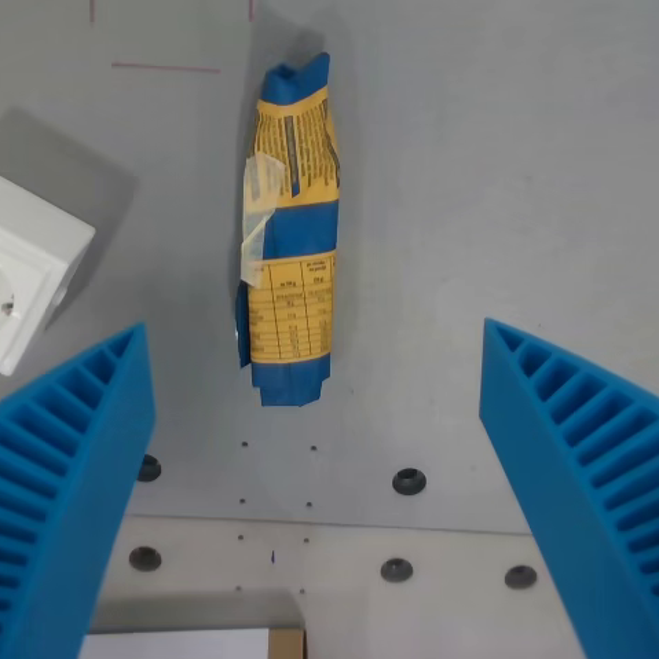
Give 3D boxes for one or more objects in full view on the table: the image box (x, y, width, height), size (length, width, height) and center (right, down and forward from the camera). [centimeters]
blue yellow snack wrapper: [237, 54, 103, 352], [15.1, 4.2, 3.3], [-1.7, -4.1, 36.7] cm

